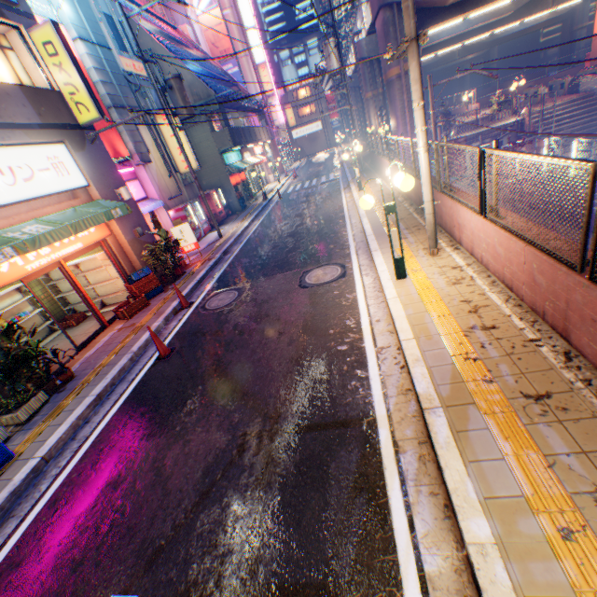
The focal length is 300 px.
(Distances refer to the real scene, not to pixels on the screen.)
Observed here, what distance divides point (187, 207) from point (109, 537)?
16.2 meters

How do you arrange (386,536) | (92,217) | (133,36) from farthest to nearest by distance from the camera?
(133,36)
(92,217)
(386,536)

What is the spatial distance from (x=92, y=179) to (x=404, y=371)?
11.1 meters

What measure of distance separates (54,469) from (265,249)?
945 centimetres

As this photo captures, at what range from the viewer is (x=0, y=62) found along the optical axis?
8359 millimetres

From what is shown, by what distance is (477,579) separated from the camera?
2299 millimetres

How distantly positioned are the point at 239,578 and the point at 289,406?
2086 millimetres

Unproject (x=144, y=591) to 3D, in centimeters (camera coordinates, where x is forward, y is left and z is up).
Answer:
(309, 160, -304)

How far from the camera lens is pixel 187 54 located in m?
23.4

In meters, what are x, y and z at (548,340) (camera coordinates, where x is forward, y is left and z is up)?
(3.99, -3.33, -0.55)

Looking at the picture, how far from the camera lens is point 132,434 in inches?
205

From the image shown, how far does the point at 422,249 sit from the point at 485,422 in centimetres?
509

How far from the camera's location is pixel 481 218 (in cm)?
557

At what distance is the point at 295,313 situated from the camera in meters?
7.12

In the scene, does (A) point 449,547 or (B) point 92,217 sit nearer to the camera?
(A) point 449,547

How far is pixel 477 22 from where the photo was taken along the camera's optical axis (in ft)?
83.9

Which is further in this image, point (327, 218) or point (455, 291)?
point (327, 218)

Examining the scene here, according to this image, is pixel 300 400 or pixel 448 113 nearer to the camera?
pixel 300 400

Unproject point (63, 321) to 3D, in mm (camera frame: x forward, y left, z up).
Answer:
(11164, 8774, -855)

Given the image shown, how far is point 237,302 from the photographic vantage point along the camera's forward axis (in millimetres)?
8719

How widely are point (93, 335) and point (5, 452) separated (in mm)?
4343

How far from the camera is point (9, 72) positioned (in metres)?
8.55

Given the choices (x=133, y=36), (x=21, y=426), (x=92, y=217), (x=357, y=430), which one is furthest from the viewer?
(x=133, y=36)
